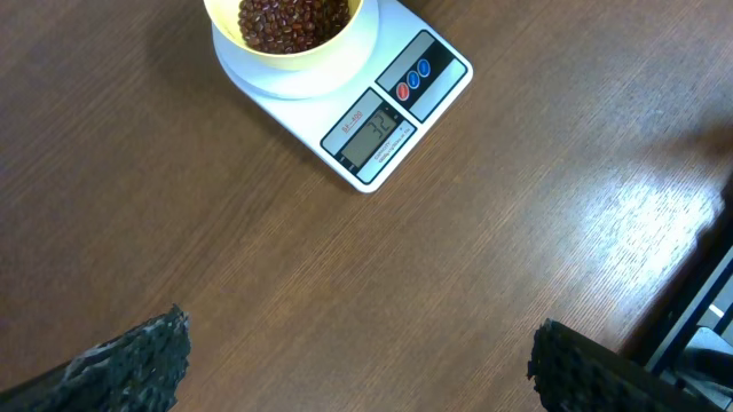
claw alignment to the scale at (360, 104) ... Left: 5 millimeters, then up: 10 millimeters.
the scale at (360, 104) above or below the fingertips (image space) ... Above.
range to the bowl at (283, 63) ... 276 millimeters.
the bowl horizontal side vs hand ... Left.
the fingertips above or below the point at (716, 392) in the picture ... Above.
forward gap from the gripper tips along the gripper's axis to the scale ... 254 millimeters.
